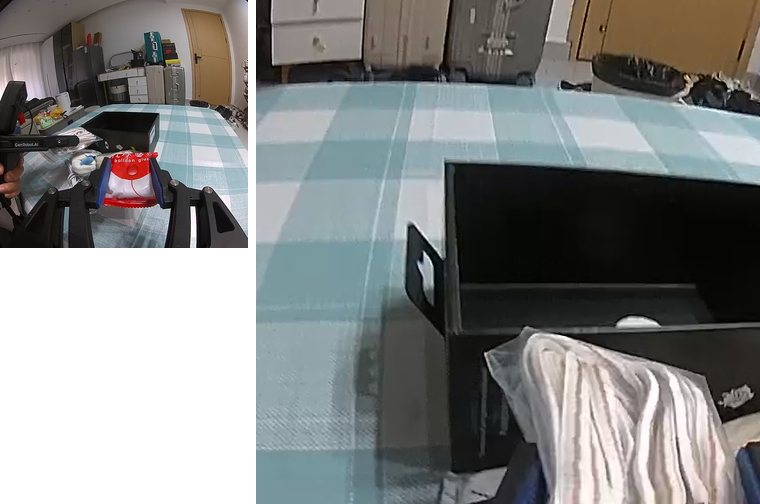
1. farther from camera: point (711, 482) than the open black box at (649, 276)?
nope
2. farther from camera: point (486, 58) than point (479, 456)?
yep
3. farther from camera: point (654, 229) than point (348, 5)?
nope
4. farther from camera: point (537, 53) than point (654, 196)?
yep
5. Q: distance between point (654, 196) and the open black box at (649, 276)?
2.1 inches
6. For the log: distance between point (348, 5) and point (537, 53)?
28.0 inches
